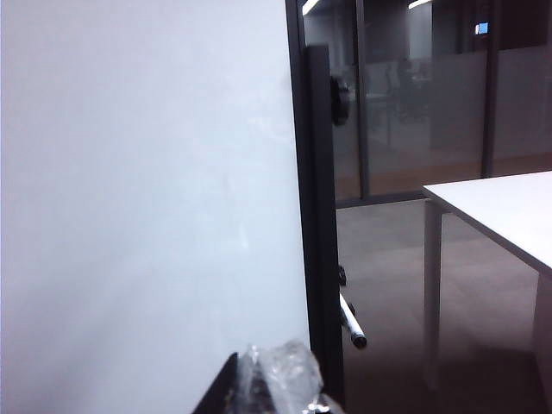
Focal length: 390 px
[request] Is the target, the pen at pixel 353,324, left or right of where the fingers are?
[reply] right
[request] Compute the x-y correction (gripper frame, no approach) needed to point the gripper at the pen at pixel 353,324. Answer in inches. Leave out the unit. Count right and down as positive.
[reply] 3.4, 10.5
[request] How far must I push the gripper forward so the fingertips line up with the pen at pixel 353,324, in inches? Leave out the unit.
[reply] 9.8
